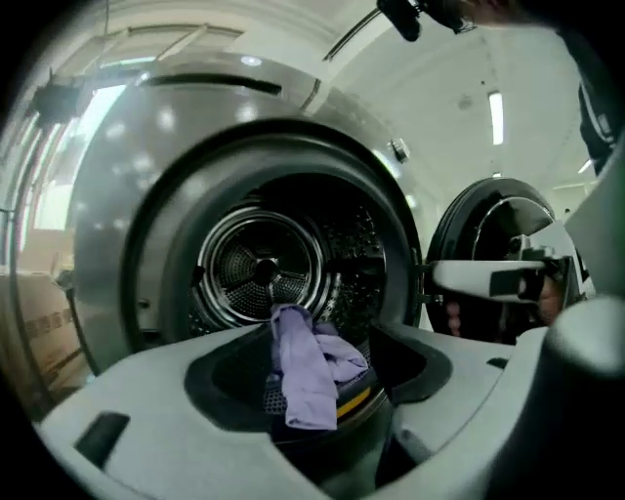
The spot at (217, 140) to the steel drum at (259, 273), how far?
~53.9 cm
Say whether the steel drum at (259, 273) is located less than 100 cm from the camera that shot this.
Yes.
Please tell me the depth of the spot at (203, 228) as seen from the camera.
Maybe 11.7 cm.
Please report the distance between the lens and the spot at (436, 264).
Roughly 24.4 cm.
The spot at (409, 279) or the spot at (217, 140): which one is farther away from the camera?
That would be the spot at (409, 279).
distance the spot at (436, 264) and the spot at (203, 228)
The distance is about 36.6 cm.
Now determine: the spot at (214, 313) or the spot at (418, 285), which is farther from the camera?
I think the spot at (214, 313).
